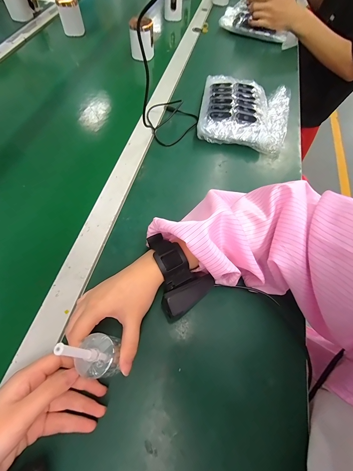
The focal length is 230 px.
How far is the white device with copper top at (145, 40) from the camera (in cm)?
58.4
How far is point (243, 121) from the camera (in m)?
0.463
